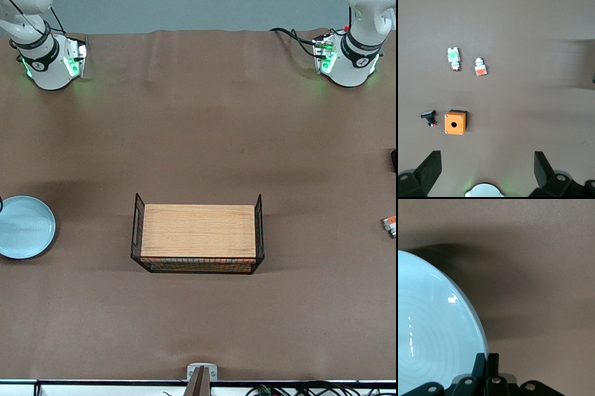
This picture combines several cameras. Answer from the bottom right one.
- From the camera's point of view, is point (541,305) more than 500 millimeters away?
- No.
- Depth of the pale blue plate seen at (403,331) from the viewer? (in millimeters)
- Close to 175 millimeters.
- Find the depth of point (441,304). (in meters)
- Its depth is about 0.161 meters.
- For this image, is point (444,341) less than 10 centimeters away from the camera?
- No.
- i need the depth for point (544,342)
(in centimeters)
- It's roughly 23.2 centimeters from the lens.
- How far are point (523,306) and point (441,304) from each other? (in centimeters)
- 9.2 centimeters
